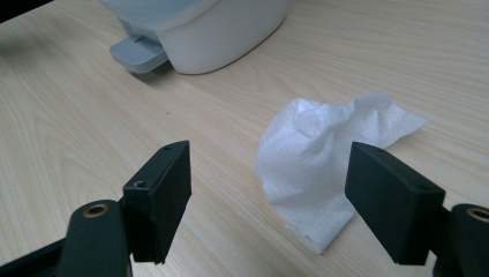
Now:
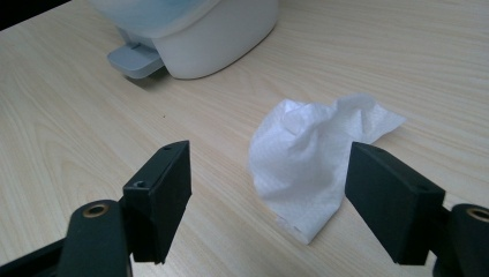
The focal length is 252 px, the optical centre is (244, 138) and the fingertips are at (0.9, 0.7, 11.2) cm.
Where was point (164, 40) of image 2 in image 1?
[168, 33]
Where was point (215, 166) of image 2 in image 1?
[221, 168]
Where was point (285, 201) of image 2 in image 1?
[296, 207]
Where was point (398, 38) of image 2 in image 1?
[415, 33]
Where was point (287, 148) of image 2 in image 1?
[301, 151]
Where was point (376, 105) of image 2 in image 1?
[393, 105]
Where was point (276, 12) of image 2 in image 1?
[285, 5]
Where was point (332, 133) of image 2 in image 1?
[347, 135]
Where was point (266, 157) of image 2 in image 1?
[277, 160]
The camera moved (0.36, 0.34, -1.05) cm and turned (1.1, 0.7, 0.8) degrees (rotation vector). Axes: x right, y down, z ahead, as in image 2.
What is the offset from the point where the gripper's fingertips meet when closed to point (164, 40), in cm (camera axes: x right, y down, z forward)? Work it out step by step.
In image 1: (168, 33)
Lens distortion: small
Without the rotation = (168, 33) rotated by (-1.1, -0.7, -0.8) degrees = (164, 39)
Disparity in y = 39 − 40 = -1 px, too small to triangulate
Depth by eye ≈ 23.7 cm
Right of the camera = (x − centre x) × depth / focal length = (164 − 244) × 23.7 / 252 = -7.5 cm
Down from the camera = (y − centre y) × depth / focal length = (40 − 138) × 23.7 / 252 = -9.2 cm
Offset = (right, down, depth) − fingertips = (-7.5, -9.2, 23.7) − (0.9, 0.7, 11.2) = (-8.4, -9.9, 12.5) cm
If I closed now, would that point be between the fingertips? no
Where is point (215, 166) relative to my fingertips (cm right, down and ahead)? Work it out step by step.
In image 1: (221, 168)
Lens distortion: small
Without the rotation = (221, 168) rotated by (-1.1, -0.7, -0.8) degrees = (218, 173)
Disparity in y = 173 − 166 = 7 px, too small to triangulate
Depth by eye ≈ 19.7 cm
Right of the camera = (x − centre x) × depth / focal length = (215 − 244) × 19.7 / 252 = -2.3 cm
Down from the camera = (y − centre y) × depth / focal length = (166 − 138) × 19.7 / 252 = 2.2 cm
Offset = (right, down, depth) − fingertips = (-2.3, 2.2, 19.7) − (0.9, 0.7, 11.2) = (-3.2, 1.5, 8.5) cm
If I closed now, would that point be between the fingertips? no
